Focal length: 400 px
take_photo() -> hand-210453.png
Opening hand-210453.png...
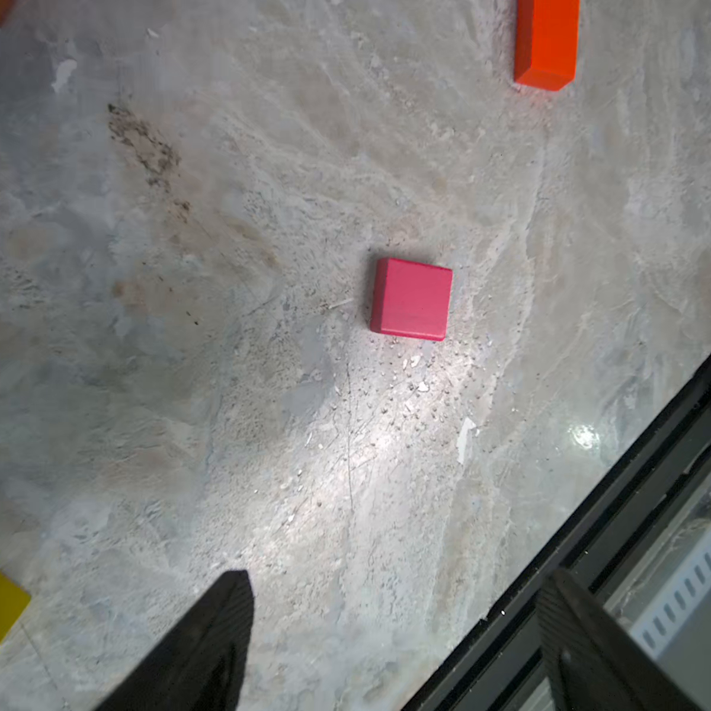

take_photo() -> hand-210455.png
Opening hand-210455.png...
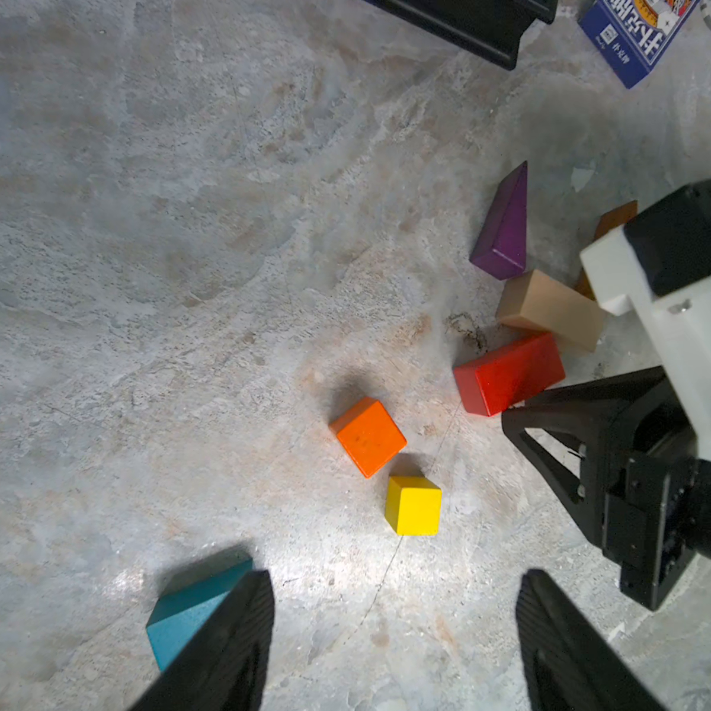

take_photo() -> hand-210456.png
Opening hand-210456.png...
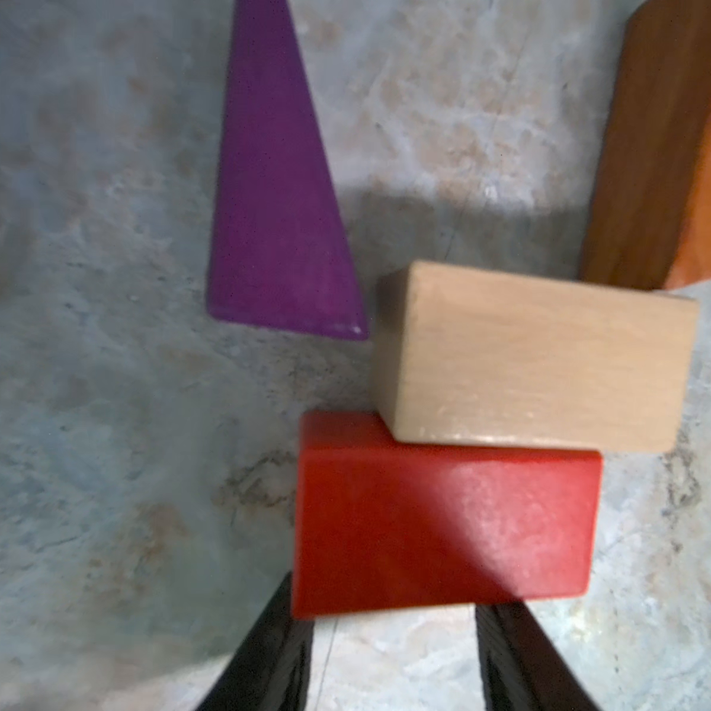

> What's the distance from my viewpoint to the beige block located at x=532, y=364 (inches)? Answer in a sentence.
The depth at the beige block located at x=532, y=364 is 2.8 in.
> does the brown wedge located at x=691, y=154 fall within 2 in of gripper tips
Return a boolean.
false
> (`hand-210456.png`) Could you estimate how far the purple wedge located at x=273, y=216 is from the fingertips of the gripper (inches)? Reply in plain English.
Straight-line range from the fingertips to the purple wedge located at x=273, y=216: 3.2 in.
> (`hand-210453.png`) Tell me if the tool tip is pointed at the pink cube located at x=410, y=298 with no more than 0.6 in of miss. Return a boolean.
false
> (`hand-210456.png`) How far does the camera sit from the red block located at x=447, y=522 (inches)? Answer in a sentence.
Looking through the camera, the red block located at x=447, y=522 is about 2.8 in away.
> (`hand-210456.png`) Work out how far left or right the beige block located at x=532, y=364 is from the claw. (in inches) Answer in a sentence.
The horizontal offset in the image from the tool tip to the beige block located at x=532, y=364 is 1.0 in to the right.
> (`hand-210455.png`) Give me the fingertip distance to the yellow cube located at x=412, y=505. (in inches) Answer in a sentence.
The yellow cube located at x=412, y=505 sits 5.2 in from the gripper's fingertips.
